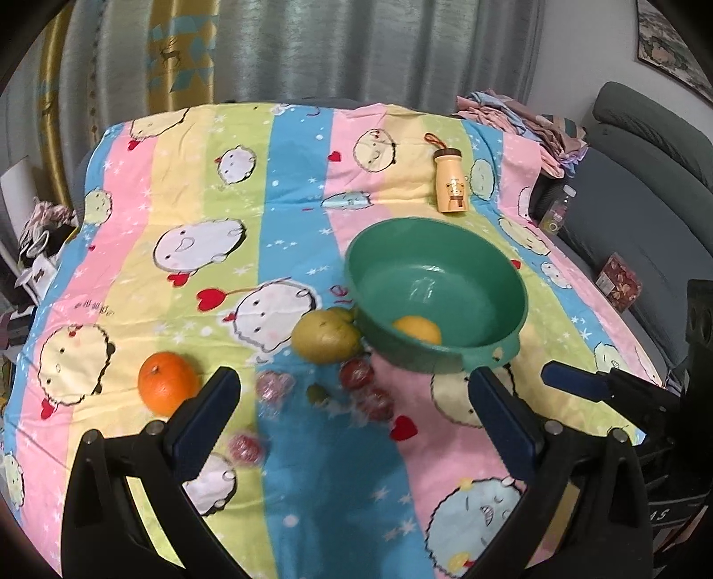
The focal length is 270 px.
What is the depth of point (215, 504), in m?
0.144
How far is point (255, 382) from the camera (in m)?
0.244
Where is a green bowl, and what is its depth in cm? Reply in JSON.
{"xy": [490, 267], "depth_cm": 33.0}
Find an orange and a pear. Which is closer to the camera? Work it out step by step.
Orange: at (167, 382), depth ≈ 18.6 cm
Pear: at (323, 336), depth ≈ 24.0 cm
Compare the depths: 18.6 < 24.0
Closer: orange
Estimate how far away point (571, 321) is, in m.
0.362
